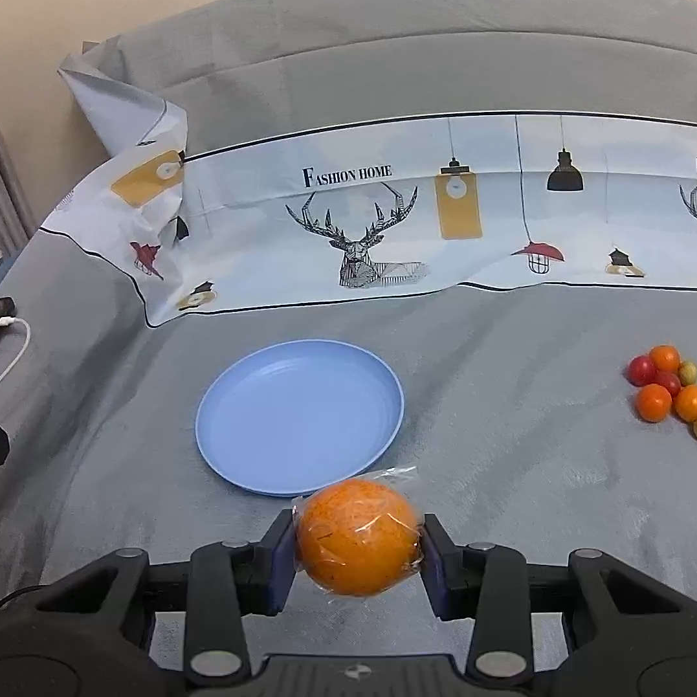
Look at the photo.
Compare the depth of the blue plate and the orange at x=356, y=531; which is closer to the camera?
Answer:
the orange
Find the depth of the small yellow fruit at x=686, y=373.
Answer:
43.4 centimeters
Could you tell me how far apart the blue plate at x=298, y=417 and the orange at x=356, y=531 really are?
Answer:
35.0 centimeters
Give your best guess for how wide the orange at x=356, y=531 is.
Answer:
3.2 centimeters
